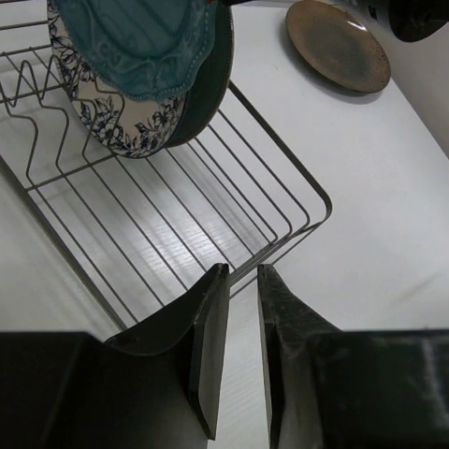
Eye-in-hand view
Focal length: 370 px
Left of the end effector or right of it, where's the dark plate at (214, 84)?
Left.

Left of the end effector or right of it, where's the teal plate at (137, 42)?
Left.

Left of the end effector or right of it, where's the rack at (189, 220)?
Left.

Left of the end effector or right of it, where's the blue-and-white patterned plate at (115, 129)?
Left.

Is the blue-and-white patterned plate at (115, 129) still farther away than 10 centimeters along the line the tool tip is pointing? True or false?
True.

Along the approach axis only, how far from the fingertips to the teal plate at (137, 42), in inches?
9.2 inches.

